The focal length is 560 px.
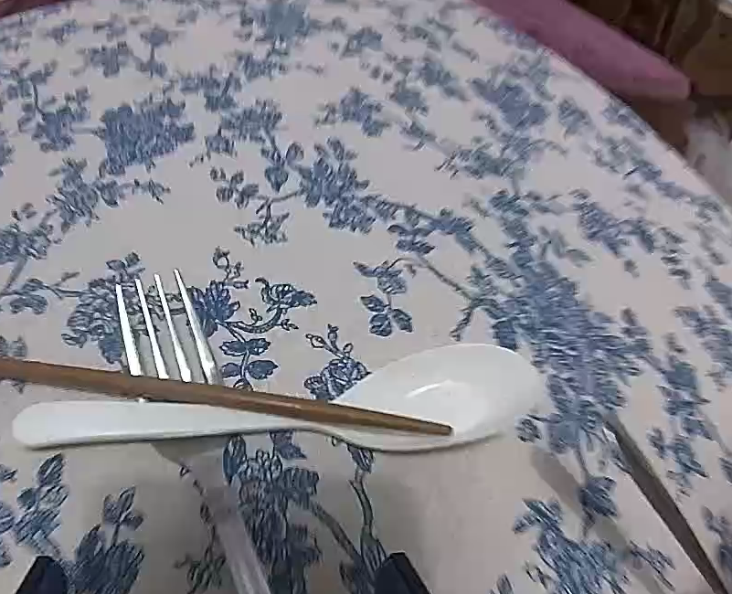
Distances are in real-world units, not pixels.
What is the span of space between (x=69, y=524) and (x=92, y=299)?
0.082m

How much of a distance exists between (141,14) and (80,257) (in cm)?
29.4

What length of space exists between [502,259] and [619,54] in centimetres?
86.0

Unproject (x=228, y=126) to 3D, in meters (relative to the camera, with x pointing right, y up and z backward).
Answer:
(-0.064, 0.088, -0.269)

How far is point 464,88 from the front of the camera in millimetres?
353

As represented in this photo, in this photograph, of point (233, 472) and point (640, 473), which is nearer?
point (233, 472)

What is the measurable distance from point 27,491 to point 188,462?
4.8cm

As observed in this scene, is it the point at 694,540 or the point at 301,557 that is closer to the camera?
the point at 301,557

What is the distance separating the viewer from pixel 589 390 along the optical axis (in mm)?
197

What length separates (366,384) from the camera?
0.174 meters

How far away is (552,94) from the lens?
1.269 feet

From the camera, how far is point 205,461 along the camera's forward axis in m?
0.148

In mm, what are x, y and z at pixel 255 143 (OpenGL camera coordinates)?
(-49, 75, -261)

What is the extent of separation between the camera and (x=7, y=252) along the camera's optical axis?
7.45 inches

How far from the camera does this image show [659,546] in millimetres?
160

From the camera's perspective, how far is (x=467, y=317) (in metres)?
0.207

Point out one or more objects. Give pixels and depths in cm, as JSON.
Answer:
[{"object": "tabletop", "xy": [314, 75], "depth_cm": 32.6}, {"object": "thin brown wooden chopstick", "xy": [132, 386], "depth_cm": 15.6}, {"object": "glossy white ceramic spoon", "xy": [484, 389], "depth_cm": 17.9}]

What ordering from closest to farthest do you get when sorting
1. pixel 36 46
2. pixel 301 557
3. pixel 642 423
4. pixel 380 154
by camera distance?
pixel 301 557 < pixel 642 423 < pixel 380 154 < pixel 36 46
